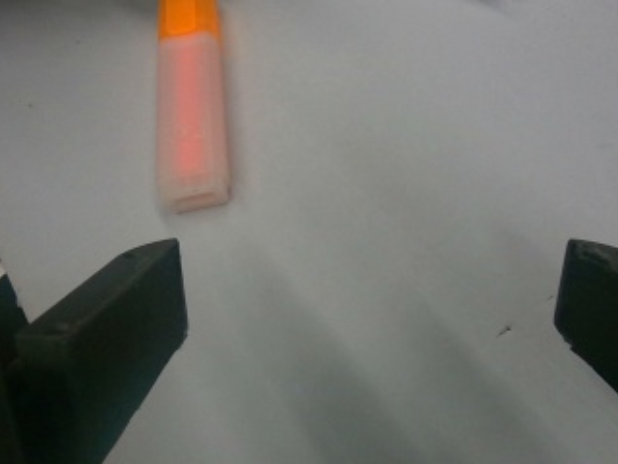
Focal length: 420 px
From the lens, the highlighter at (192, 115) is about 16.7 cm away.
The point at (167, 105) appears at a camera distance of 17.3 cm.
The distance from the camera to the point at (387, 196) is 15.3 cm.
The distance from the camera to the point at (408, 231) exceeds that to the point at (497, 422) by 2.9 cm.
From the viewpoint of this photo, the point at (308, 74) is 18.6 cm away.
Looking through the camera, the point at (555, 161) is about 14.9 cm away.
